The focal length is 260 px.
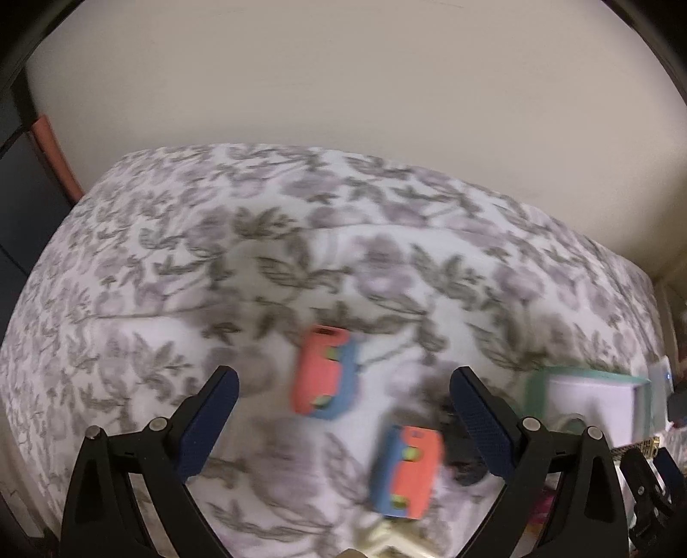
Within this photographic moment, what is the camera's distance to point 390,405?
189 mm

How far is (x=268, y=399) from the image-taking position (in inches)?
7.53

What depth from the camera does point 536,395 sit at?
168 millimetres

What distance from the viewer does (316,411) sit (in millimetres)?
171

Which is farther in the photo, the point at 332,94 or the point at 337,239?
the point at 332,94

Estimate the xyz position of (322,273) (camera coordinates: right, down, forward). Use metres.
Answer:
(-0.018, -0.020, 0.246)

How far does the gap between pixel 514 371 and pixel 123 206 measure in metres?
0.605

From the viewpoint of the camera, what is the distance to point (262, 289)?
0.239 m

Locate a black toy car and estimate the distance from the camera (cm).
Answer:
(460, 447), 15.9 cm

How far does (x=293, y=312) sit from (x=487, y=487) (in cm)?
22.8

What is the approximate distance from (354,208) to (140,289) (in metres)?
0.269

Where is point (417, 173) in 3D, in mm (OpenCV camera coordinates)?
(103, -167, 324)

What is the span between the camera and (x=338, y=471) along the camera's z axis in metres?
0.164

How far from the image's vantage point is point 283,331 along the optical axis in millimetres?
218

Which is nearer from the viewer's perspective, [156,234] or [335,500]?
[335,500]

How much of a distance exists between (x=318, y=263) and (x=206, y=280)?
117mm

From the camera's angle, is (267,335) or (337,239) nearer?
(267,335)

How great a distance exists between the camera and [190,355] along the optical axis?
0.678 ft
